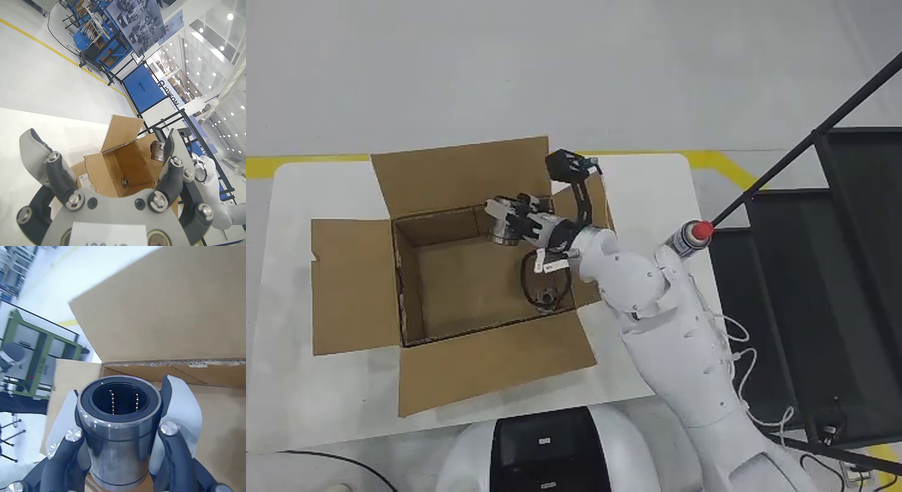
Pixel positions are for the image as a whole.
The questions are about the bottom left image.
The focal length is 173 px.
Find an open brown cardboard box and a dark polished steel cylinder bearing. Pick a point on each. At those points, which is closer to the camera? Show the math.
Open brown cardboard box: pixel (224, 316), depth ≈ 14.5 cm
Dark polished steel cylinder bearing: pixel (116, 439), depth ≈ 9.2 cm
Depths: 9.2 < 14.5
Answer: dark polished steel cylinder bearing
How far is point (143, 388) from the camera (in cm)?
11.1
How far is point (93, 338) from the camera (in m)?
0.294
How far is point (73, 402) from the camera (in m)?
0.110
